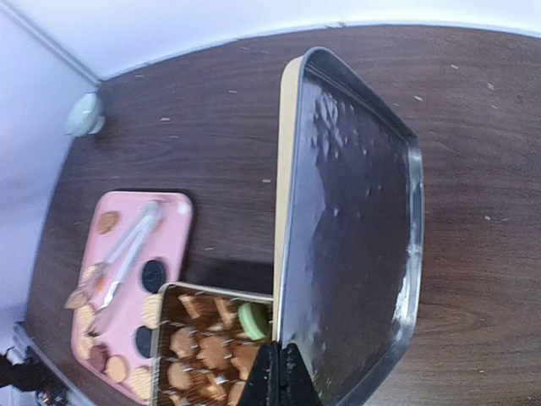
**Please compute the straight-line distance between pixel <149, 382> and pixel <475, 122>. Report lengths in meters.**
0.537 meters

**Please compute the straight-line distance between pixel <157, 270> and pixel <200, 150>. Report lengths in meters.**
0.184 meters

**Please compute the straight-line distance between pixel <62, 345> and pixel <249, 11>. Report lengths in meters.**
0.723 meters

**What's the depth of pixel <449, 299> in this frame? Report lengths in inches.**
9.5 inches

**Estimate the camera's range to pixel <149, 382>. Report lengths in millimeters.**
303 millimeters

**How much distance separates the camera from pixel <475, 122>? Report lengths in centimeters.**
28.7 centimeters

